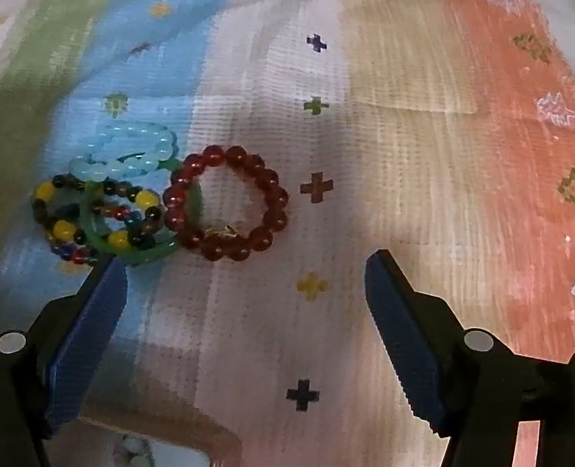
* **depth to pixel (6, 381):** 0.063m.
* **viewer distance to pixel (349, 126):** 0.252m.
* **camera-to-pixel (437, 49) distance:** 0.277m.
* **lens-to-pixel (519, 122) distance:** 0.252m.
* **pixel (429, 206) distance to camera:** 0.231m.
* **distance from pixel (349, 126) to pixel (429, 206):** 0.071m.
